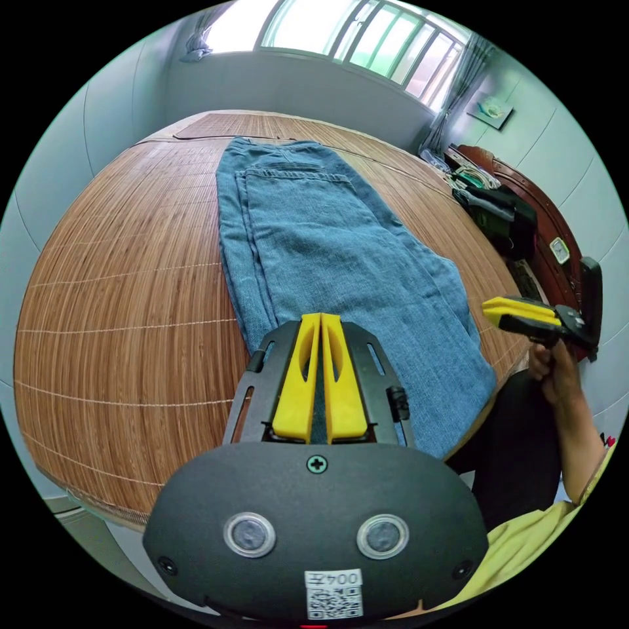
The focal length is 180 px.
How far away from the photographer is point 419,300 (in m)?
0.201

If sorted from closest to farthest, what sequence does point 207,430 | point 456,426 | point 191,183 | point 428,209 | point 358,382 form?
point 358,382
point 207,430
point 456,426
point 191,183
point 428,209

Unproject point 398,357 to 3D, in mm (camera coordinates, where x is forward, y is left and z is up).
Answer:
(157, -74, -33)

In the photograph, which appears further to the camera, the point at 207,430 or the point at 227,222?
the point at 227,222

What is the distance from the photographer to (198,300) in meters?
0.138

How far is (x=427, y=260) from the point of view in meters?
0.239

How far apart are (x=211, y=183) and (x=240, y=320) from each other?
0.243 m

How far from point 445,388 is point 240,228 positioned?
0.265 metres

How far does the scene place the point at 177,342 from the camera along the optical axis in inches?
4.70

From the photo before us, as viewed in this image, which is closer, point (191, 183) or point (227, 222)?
point (227, 222)

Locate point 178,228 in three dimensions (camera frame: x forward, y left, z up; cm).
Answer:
(16.1, 15.9, 10.5)

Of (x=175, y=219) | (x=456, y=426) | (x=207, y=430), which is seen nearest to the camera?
(x=207, y=430)

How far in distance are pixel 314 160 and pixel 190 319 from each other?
1.154 feet

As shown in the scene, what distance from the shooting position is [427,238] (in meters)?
0.299

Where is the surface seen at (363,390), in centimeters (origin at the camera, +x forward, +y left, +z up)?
(7.4, -2.0, -3.0)

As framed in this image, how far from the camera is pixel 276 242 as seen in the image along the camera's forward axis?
171 millimetres

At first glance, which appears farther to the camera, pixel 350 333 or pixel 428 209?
pixel 428 209

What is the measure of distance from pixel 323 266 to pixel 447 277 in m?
0.190

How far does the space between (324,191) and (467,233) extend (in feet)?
1.761

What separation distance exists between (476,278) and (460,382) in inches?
11.67

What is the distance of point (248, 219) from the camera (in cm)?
17.3

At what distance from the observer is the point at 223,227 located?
0.157 meters

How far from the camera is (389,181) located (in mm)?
388
